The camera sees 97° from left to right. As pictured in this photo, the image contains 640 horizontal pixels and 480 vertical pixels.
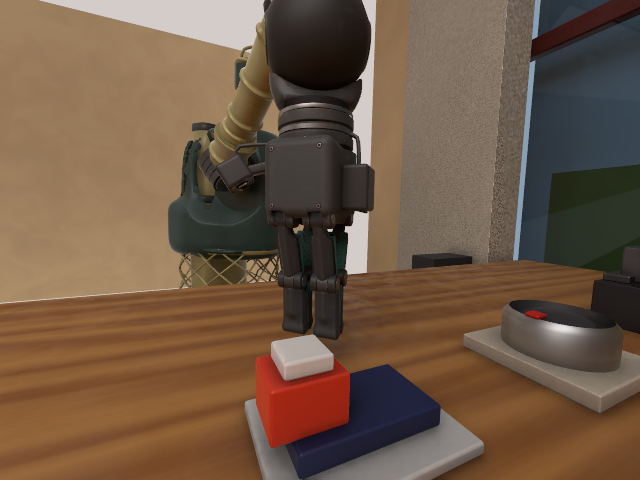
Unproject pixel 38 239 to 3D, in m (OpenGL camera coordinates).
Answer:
(-2.741, 0.005, -2.737)

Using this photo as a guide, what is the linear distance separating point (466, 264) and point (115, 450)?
2.693 feet

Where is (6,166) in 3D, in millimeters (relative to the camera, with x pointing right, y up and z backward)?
(-2895, 679, -2596)

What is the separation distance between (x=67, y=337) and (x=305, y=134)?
327 millimetres

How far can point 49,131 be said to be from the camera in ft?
8.843

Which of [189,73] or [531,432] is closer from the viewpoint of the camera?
[531,432]

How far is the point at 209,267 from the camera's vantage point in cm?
114.3

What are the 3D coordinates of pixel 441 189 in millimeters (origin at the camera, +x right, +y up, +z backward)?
(421, 175, -975)

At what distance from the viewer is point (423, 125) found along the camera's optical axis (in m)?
1.044

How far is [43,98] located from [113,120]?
553 millimetres

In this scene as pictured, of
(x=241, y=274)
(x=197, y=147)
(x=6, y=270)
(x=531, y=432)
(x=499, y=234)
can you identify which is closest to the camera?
(x=531, y=432)

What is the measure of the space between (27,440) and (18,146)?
12.242 ft

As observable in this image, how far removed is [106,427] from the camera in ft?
0.578

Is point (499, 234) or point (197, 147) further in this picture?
point (197, 147)

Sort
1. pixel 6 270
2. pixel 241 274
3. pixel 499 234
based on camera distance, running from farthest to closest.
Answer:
pixel 6 270
pixel 241 274
pixel 499 234

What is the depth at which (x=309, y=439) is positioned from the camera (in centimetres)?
14.2

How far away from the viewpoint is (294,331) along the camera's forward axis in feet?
0.814

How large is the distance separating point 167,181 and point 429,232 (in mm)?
3046

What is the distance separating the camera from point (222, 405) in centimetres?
19.8

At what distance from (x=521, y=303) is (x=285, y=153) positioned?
290mm

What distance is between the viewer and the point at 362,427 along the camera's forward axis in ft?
0.495

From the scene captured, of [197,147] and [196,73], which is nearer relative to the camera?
[197,147]

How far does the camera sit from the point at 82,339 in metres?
0.294
